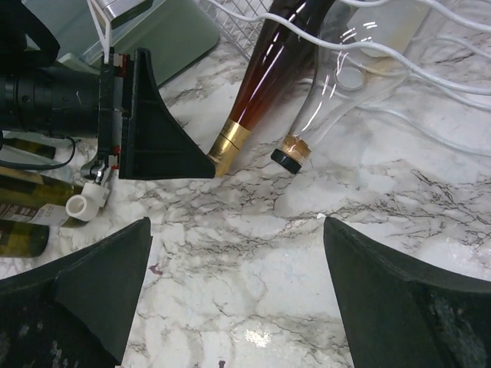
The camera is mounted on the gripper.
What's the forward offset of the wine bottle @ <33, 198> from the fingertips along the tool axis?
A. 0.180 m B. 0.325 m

A

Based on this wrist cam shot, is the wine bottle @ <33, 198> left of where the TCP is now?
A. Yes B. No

A

